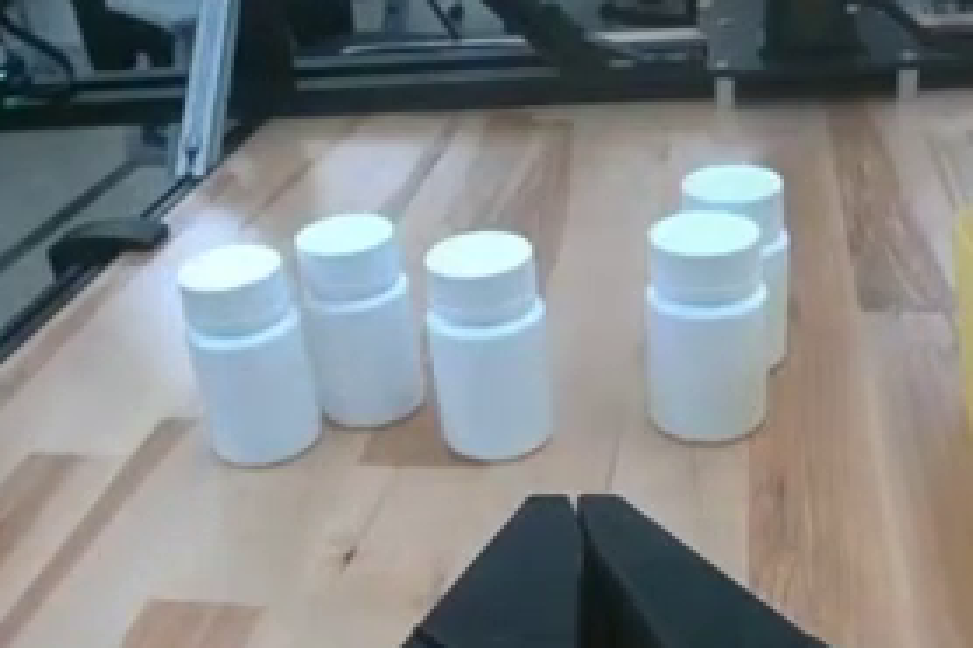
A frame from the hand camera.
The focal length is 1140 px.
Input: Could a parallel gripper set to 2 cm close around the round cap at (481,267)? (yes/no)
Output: no
